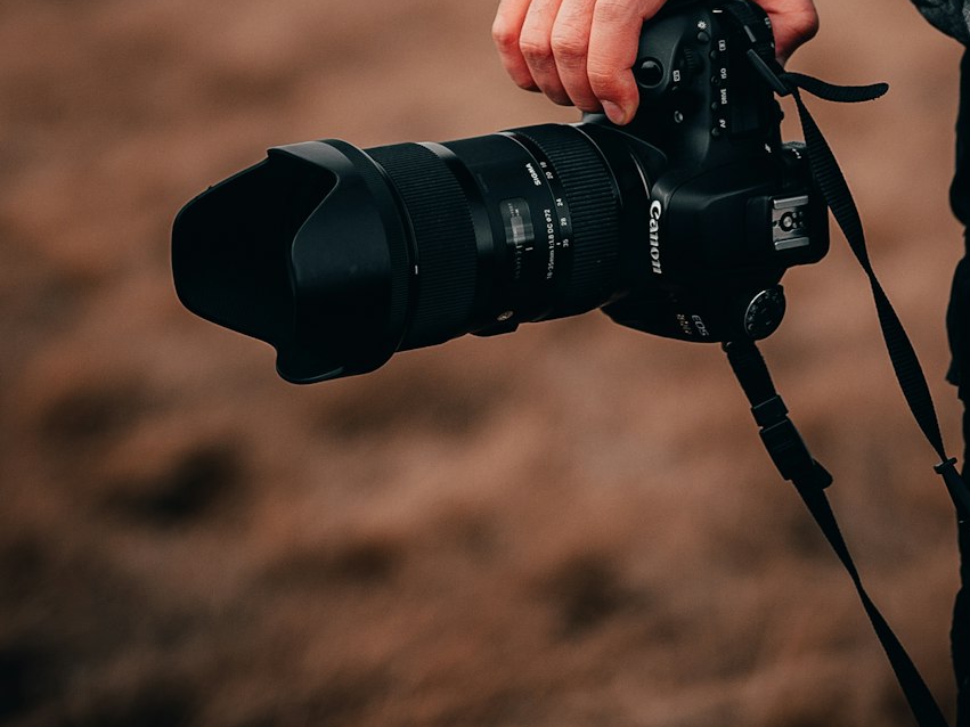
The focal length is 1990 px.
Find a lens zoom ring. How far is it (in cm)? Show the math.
Location: (434, 242)
Edges: (417, 145), (450, 336)
Apparent size = √((450 - 417)² + (336 - 145)²) = 194 px
Physical size ≈ 7.5 cm
Distance from the camera = focal length · physical size / apparent size = 1990 · 7.5 / 194 = 76.9 cm
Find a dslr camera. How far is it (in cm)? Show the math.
Location: (526, 219)
Edges: (178, 293), (805, 156)
Apparent size = √((805 - 178)² + (293 - 156)²) = 642 px
Physical size ≈ 25.3 cm
Distance from the camera = focal length · physical size / apparent size = 1990 · 25.3 / 642 = 78.4 cm
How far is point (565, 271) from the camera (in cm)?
78.9
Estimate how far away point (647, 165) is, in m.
0.806
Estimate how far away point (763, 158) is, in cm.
80.3
